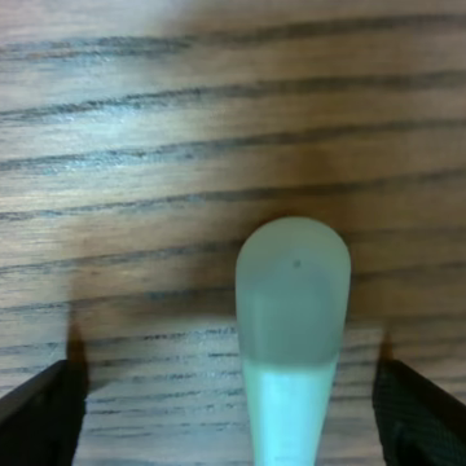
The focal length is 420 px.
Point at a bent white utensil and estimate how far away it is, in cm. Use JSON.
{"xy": [294, 258], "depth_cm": 7.5}
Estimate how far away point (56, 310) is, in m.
0.091
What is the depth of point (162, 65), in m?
0.073
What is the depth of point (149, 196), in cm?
8.1
